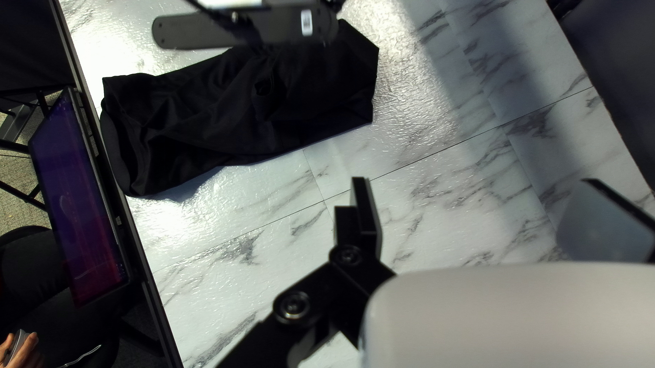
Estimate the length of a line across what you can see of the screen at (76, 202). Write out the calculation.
True span ~ 34.0 cm
Edges: (50, 113), (103, 294)
Span in pixels = sqrt((103 - 50)**2 + (294 - 113)**2) = 189 px
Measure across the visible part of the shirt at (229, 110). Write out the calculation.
True span ~ 45.4 cm
Edges: (106, 141), (376, 75)
Span in pixels = sqrt((376 - 106)**2 + (141 - 75)**2) = 278 px
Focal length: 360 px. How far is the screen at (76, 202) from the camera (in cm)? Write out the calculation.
Distance from the camera = focal length * true span / span in pixels = 360 * 34.0 / 189 = 64.8 cm
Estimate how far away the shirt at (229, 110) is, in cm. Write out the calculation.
Distance from the camera = focal length * true span / span in pixels = 360 * 45.4 / 278 = 58.8 cm
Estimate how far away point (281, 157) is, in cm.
59.3
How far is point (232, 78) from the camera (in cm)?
60.2
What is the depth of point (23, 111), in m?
1.252
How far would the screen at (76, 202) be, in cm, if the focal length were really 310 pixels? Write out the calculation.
Distance from the camera = focal length * true span / span in pixels = 310 * 34.0 / 189 = 55.8 cm
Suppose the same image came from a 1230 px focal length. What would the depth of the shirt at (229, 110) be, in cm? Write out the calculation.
Distance from the camera = focal length * true span / span in pixels = 1230 * 45.4 / 278 = 200.9 cm
